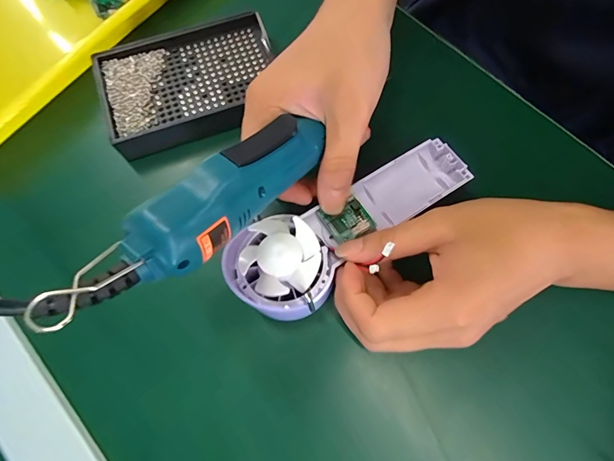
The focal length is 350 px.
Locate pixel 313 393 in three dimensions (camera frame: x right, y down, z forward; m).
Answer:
(0.011, 0.220, 0.480)

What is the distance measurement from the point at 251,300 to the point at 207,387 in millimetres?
357

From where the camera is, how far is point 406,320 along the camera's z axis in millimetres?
175

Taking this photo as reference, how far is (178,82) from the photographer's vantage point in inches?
11.73

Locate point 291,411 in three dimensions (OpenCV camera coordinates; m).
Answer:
(-0.019, 0.238, 0.471)

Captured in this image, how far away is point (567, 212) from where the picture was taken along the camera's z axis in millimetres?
184

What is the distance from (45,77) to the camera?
284 millimetres

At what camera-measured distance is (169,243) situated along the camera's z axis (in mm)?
152

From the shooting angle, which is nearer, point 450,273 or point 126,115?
point 450,273

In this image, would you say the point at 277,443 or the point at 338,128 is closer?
the point at 338,128

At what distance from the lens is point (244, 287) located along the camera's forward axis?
0.723 ft

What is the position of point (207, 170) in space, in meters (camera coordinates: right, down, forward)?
(-0.043, -0.027, 0.161)

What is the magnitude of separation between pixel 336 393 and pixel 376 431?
7.7 cm

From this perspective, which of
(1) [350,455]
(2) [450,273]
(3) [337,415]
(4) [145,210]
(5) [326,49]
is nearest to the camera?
(4) [145,210]

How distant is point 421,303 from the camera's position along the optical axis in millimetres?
174

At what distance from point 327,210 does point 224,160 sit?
79 mm

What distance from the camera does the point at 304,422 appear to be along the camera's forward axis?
455 millimetres

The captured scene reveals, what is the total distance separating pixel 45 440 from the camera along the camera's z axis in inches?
12.25

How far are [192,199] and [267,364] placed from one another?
42.2 cm

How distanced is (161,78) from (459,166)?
245mm

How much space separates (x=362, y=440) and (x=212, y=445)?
0.193m

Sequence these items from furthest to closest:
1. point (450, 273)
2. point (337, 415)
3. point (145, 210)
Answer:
point (337, 415) > point (450, 273) > point (145, 210)

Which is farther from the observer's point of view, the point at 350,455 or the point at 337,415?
the point at 337,415
